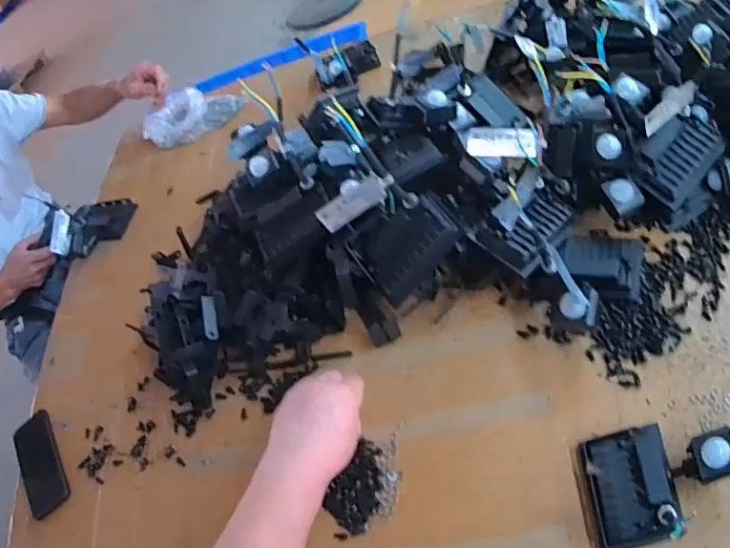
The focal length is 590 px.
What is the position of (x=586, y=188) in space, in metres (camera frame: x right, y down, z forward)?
(0.252, -0.097, 0.633)

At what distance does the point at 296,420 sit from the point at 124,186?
0.705m

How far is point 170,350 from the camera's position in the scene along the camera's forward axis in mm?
668

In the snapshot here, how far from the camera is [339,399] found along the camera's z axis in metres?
0.508

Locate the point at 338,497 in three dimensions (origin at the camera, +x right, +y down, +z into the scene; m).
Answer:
(-0.030, 0.216, 0.544)

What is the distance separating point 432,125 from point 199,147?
0.508 metres

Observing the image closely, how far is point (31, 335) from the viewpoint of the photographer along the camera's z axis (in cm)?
113.3

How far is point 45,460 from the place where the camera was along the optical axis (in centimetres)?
69.6

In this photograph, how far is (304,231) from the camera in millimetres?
650

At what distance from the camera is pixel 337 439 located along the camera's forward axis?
473 millimetres

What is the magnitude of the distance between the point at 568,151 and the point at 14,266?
0.999 m

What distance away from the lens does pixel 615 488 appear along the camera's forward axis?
439 millimetres

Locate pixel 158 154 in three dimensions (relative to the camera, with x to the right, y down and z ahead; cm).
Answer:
(-38.7, -21.2, 103.0)

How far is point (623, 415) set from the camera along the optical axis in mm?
490

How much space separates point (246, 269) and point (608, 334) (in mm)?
409

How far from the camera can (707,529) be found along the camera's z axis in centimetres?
39.7
